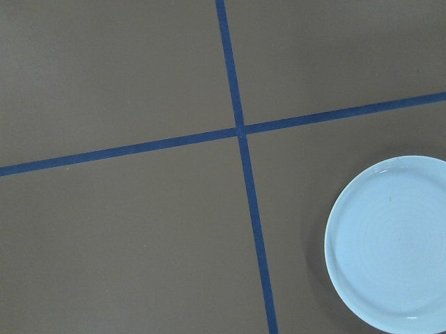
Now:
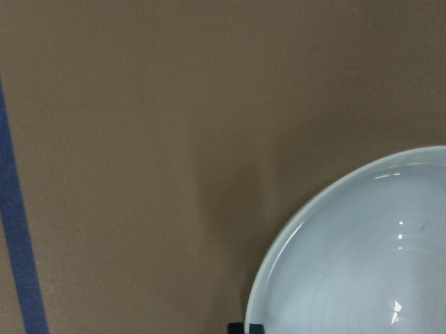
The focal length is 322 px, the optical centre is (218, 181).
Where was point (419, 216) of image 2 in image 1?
[426, 219]
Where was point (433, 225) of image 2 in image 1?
[434, 223]
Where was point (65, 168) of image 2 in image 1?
[276, 209]
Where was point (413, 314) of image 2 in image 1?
[433, 266]
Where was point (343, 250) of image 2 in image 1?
[393, 236]
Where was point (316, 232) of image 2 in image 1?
[379, 228]
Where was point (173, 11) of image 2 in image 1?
[313, 148]
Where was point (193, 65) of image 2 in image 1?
[322, 166]
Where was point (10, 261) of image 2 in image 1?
[254, 248]
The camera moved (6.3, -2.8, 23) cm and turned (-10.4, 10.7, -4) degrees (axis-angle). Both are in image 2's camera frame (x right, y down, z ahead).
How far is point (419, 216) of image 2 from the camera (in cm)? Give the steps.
Match in image 1: (426, 219)
Lens distortion: too large to triangulate
Depth ~ 15.1 cm
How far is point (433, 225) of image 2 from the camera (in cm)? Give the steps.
Match in image 1: (434, 223)
Lens distortion: too large to triangulate
Depth ~ 15.2 cm
